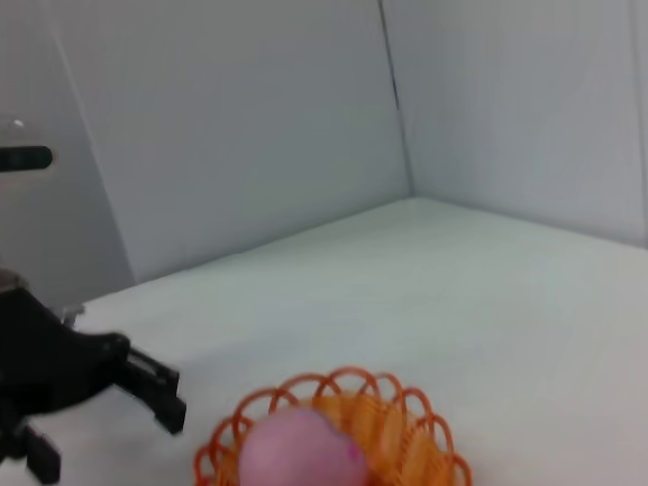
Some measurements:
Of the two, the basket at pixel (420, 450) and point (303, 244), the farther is point (303, 244).
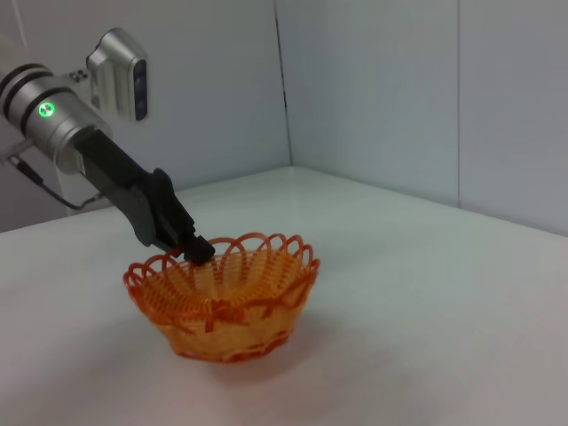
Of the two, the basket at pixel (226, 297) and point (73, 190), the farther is point (73, 190).
